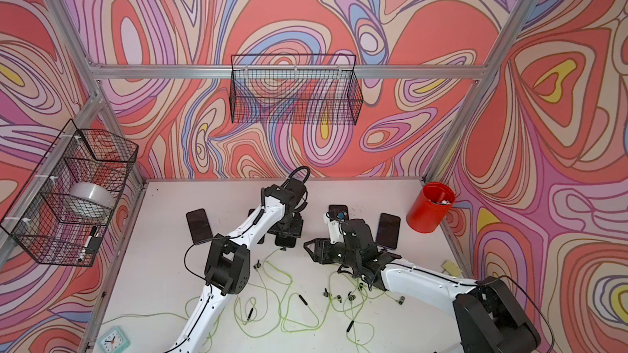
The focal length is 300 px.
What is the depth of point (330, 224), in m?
0.82
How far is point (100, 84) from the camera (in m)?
0.94
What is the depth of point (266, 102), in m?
1.03
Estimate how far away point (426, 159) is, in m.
1.20
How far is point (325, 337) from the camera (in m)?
0.85
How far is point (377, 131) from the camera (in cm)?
109.8
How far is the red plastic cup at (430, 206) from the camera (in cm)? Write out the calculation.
Opposite edges: (417, 230), (444, 183)
Actual span ≈ 18.5 cm
Span in the image = sqrt((444 - 417)^2 + (230 - 183)^2) = 54 px
Distance from the camera = focal length * actual span / span in the image = 300 * 18.5 / 54 = 102.8 cm
